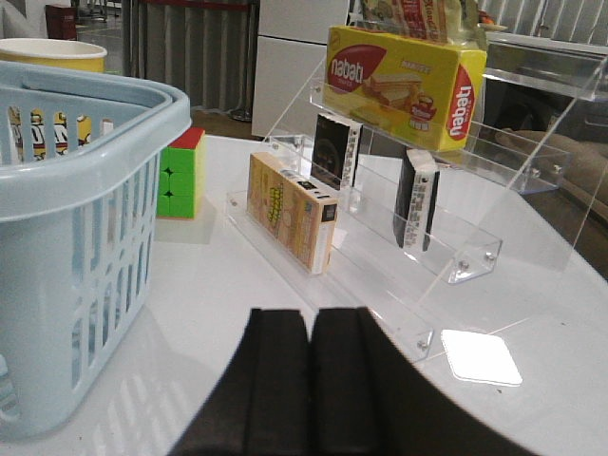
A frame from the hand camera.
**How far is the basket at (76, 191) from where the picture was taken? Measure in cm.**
20.5

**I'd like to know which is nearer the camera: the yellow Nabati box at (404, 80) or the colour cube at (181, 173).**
yellow Nabati box

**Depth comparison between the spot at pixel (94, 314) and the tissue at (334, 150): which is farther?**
tissue at (334, 150)

